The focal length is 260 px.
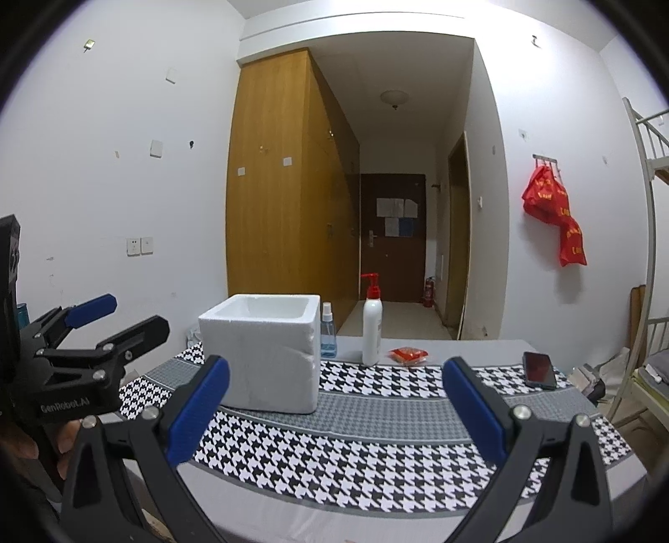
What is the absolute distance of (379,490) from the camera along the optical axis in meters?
0.22

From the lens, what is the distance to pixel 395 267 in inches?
156.28

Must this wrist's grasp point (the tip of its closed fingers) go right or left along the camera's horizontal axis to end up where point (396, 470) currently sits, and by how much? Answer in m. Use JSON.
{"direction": "right", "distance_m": 0.075}

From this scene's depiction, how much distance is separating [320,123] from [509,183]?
147.8 centimetres

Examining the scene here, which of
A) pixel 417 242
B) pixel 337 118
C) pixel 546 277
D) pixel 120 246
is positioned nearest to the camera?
pixel 120 246

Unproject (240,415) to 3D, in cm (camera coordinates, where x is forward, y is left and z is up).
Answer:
(35.7, 15.3, -21.3)

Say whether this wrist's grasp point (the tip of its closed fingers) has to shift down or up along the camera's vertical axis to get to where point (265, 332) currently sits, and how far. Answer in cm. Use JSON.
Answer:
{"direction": "down", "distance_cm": 3.1}

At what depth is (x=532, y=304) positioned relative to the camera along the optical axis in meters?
1.20

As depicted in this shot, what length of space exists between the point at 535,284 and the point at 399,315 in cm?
223.2

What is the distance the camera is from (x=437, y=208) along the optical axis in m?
3.56

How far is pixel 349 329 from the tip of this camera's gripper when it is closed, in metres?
2.76

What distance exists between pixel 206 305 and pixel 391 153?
3547 millimetres

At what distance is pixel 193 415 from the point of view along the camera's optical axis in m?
0.07

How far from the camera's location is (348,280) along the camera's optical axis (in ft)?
10.79

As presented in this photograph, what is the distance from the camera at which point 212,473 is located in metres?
0.23

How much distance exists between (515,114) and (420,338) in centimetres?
225.1

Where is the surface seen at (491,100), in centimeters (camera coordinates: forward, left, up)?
(109.8, -100.9, 118.5)

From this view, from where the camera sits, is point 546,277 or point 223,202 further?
point 223,202

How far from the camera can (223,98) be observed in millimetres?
1377

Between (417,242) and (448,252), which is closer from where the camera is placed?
(448,252)

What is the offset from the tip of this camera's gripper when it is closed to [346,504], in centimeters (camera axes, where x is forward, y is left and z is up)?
(7.3, -1.2, -20.4)

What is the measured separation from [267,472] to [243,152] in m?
1.87

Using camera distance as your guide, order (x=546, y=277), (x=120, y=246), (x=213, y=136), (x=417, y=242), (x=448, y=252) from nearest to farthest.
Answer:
1. (x=120, y=246)
2. (x=546, y=277)
3. (x=213, y=136)
4. (x=448, y=252)
5. (x=417, y=242)

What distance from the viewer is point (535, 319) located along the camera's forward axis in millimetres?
1207

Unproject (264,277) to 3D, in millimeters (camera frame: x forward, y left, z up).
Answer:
(1702, 479, 45)

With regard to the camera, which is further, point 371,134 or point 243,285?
point 371,134

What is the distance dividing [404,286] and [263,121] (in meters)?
3.19
